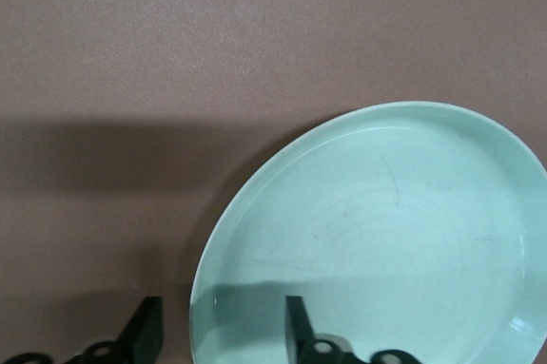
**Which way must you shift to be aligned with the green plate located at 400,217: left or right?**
right

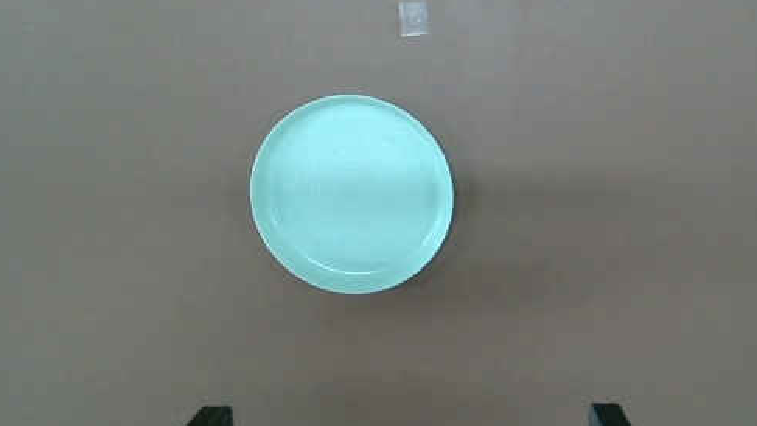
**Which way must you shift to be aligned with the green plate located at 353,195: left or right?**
left

